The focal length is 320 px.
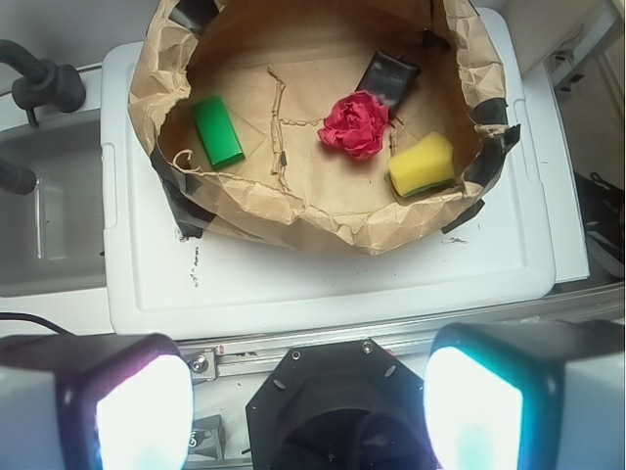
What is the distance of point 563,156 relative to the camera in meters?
0.296

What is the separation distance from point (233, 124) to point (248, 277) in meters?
0.144

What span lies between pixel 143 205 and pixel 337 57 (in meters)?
0.233

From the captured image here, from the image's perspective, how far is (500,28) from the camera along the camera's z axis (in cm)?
30.0

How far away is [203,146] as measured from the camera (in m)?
0.300

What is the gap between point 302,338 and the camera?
284mm

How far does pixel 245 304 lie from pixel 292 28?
0.262 meters

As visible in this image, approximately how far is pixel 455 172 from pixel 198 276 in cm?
23.8

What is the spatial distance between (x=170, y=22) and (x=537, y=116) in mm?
334

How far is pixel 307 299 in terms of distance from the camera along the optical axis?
0.937 ft

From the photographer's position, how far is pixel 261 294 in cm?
28.6

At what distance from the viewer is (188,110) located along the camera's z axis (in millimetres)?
303

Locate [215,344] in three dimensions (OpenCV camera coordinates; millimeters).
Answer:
(-72, 92, 283)

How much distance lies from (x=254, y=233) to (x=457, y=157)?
17.9cm

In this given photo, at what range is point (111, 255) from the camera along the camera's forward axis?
29.3cm

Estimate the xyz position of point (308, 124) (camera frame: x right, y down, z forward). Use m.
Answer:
(0.011, -0.108, 0.302)

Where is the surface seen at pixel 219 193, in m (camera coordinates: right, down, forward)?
(-0.046, -0.027, 0.190)

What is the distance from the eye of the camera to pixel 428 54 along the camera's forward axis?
0.295m
